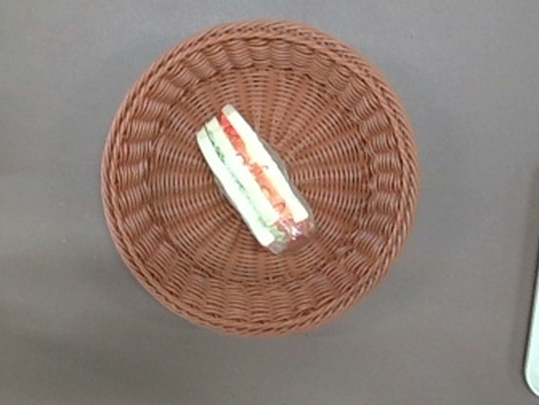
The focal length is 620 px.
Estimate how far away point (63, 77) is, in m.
0.622
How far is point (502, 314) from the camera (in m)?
0.651
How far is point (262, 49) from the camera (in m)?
0.576
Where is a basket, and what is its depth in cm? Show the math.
Location: (315, 100)
Endpoints: (101, 178), (416, 178)
Apparent size = 416 - 101 = 315 px
True size ~ 29.1 cm
Depth = focal length * true size / apparent size = 620 * 29.1 / 315 = 57.3 cm
